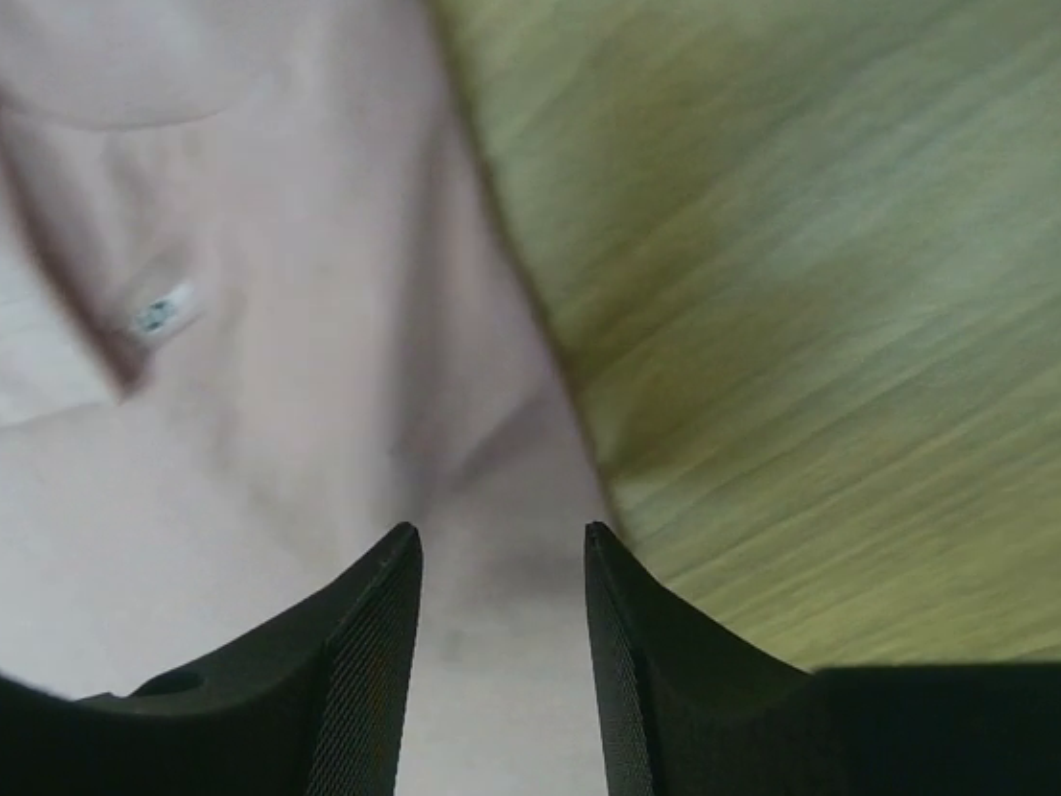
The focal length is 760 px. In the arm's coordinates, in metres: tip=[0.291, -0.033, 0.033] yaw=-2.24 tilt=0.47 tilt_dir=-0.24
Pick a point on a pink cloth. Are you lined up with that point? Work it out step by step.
Pink cloth: pixel (227, 160)
Spot straight below the gripper: (517, 497)
Gap right in the image ~ -0.052 m
Gap up in the image ~ 0.069 m
Image right, in the arm's axes = (cos(yaw), sin(yaw)) = (cos(-2.24), sin(-2.24)) = (-0.620, -0.784)
Image up, in the arm's axes = (-sin(yaw), cos(yaw)) = (0.784, -0.620)
Move = gap right * image right + gap up * image up = -0.052 * (-0.620, -0.784) + 0.069 * (0.784, -0.620) = (0.086, -0.002) m
Goal = tip + move = (0.291, -0.033) + (0.086, -0.002) = (0.377, -0.035) m
Distance to move = sqrt(0.086**2 + (-0.002)**2) = 0.086 m
Lined up (within 0.02 m)? 0.086 >= 0.02, so no
